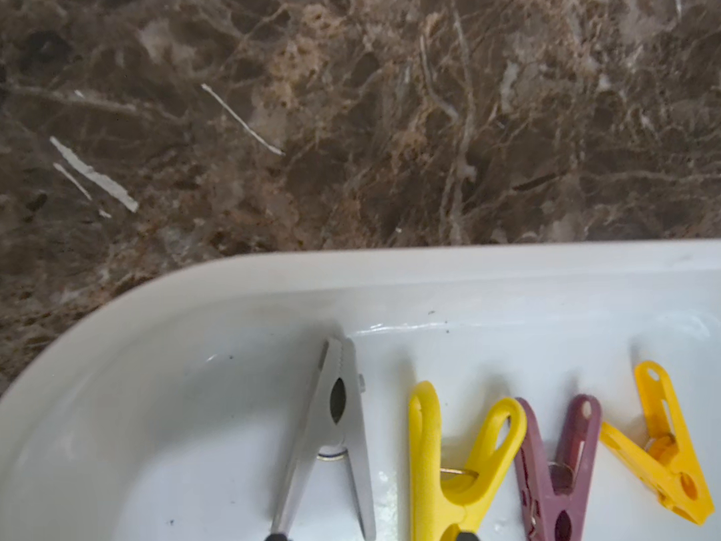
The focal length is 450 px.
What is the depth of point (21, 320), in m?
0.117
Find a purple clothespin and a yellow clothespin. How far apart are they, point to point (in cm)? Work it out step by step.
Purple clothespin: at (551, 481), depth ≈ 14.1 cm
Yellow clothespin: at (666, 467), depth ≈ 15.1 cm
Difference in the image plane ≈ 4.3 cm
Depth difference = 15.1 - 14.1 = 1.0 cm
Straight-line distance = sqrt(difference in the image plane^2 + depth difference^2) = sqrt(4.3^2 + 1.0^2) = 4.4 cm
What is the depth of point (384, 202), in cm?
14.0
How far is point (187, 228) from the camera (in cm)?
12.6
